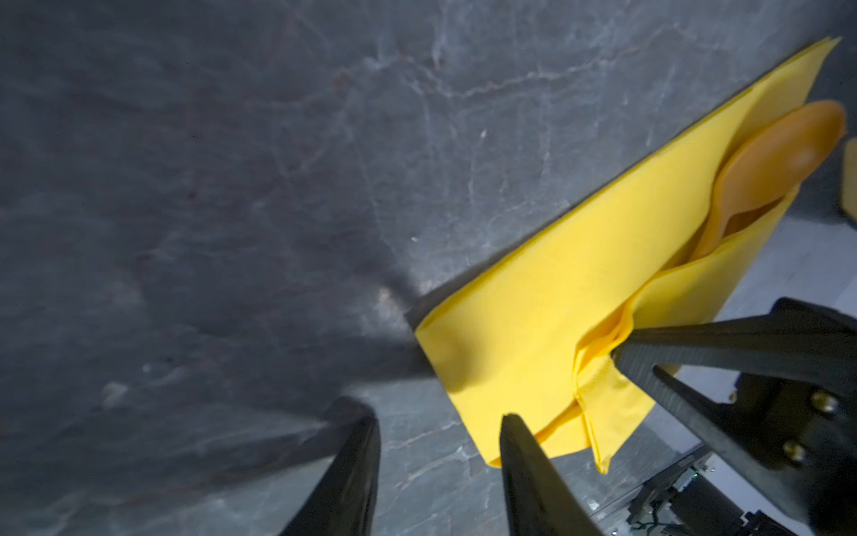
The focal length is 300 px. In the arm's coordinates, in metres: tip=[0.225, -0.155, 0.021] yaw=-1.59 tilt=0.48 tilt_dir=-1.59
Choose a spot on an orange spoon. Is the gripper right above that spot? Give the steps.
Orange spoon: pixel (775, 161)
Where the gripper would land: (415, 409)
Gap right in the image ≈ 0.157 m
Gap up in the image ≈ 0.067 m
Image right, in the arm's axes = (cos(yaw), sin(yaw)) = (cos(-1.59), sin(-1.59)) = (-0.019, -1.000)
Image up, in the arm's axes = (-sin(yaw), cos(yaw)) = (1.000, -0.019)
Move = gap right · image right + gap up · image up = 0.157 · (-0.019, -1.000) + 0.067 · (1.000, -0.019) = (0.064, -0.158) m
Target = tip + move = (0.225, -0.155) + (0.064, -0.158) = (0.289, -0.313) m
Distance to move = √(0.064² + (-0.158)²) = 0.170 m
Lined up (within 0.02 m)? 0.170 ≥ 0.02, so no
